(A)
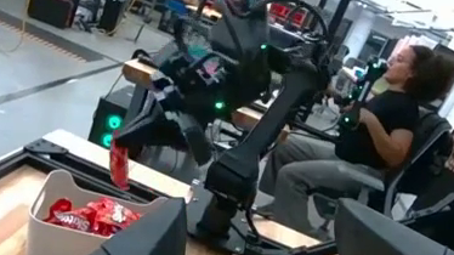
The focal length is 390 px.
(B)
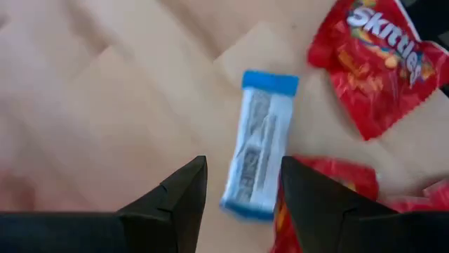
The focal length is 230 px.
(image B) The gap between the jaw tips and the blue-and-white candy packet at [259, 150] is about 1.1 inches.
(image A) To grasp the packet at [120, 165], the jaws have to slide left.
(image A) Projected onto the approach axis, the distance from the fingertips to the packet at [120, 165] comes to 14.6 inches.
